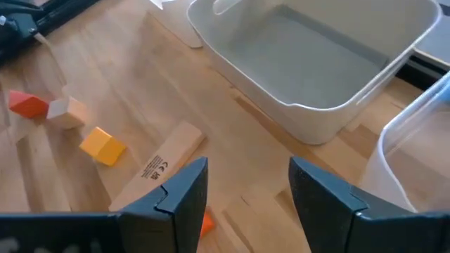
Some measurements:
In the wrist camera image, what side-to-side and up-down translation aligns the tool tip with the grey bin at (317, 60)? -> 9.6 centimetres right, 3.5 centimetres up
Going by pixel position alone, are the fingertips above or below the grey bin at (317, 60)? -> below
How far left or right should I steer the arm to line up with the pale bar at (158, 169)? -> 8.6 centimetres left
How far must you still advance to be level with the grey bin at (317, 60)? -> ~19.1 centimetres
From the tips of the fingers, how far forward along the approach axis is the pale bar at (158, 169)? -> ~11.5 centimetres
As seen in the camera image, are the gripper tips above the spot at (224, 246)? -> yes
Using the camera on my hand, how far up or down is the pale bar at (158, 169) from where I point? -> 7.0 centimetres down
